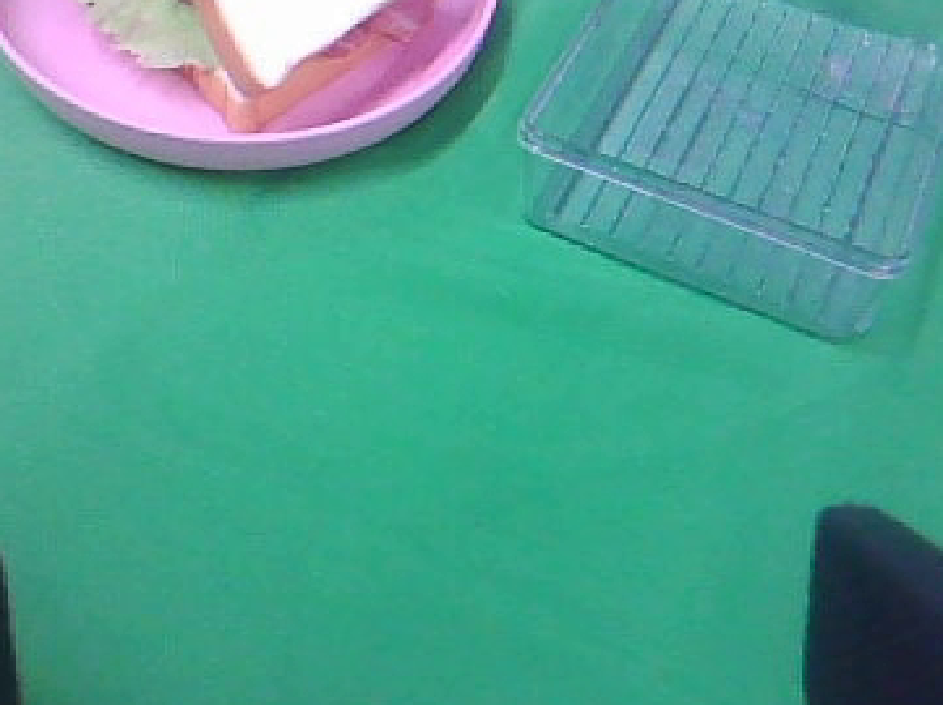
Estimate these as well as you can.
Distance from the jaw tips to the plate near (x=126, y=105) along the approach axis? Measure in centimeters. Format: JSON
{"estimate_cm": 38.1}
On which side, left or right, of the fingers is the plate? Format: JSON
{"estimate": "left"}
